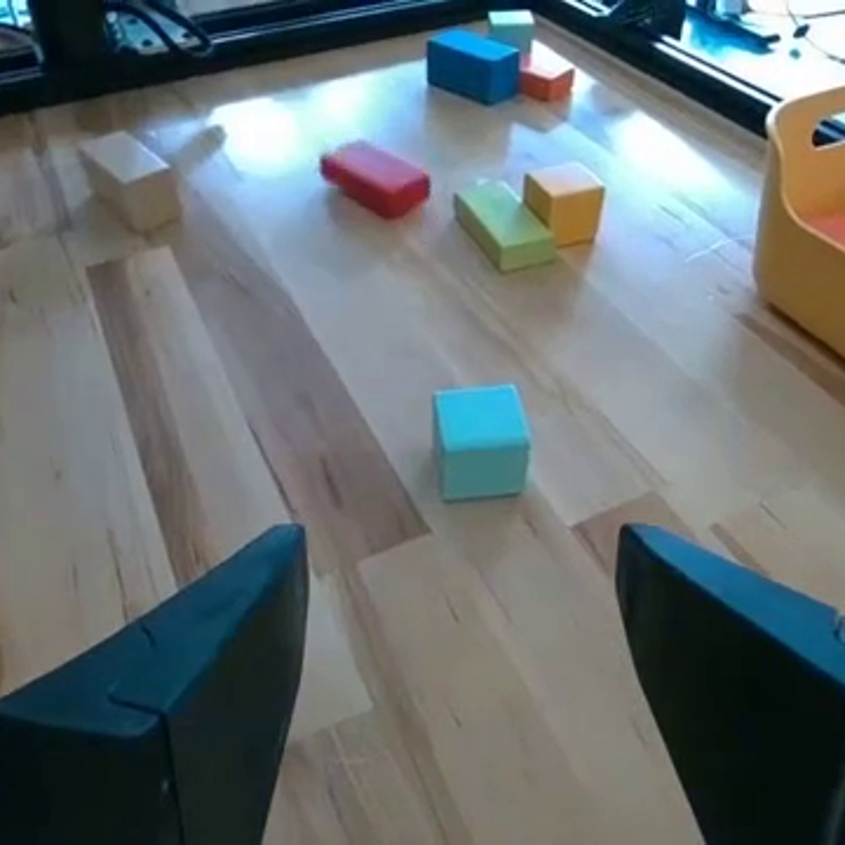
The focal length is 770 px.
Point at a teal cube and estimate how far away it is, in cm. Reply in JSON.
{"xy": [480, 440], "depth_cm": 25.8}
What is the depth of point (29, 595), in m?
0.254
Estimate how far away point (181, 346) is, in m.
0.342
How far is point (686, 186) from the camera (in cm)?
43.1
